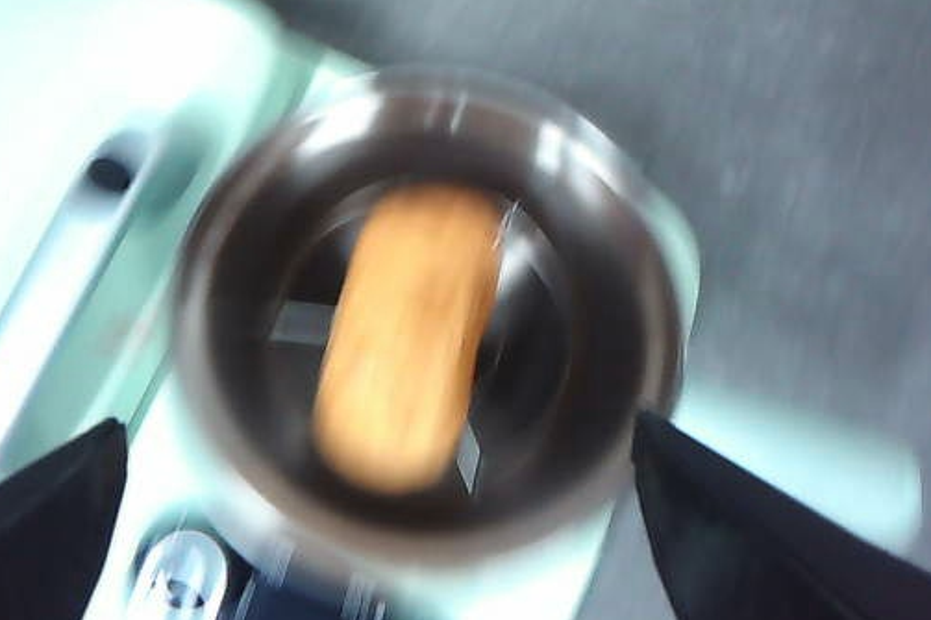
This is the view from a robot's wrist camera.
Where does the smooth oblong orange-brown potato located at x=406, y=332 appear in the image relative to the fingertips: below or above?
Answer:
above
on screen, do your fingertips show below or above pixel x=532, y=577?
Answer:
above
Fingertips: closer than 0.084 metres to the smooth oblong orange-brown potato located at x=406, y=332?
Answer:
no
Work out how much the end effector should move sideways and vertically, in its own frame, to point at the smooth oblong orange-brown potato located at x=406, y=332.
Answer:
right by 0.007 metres; down by 0.041 metres
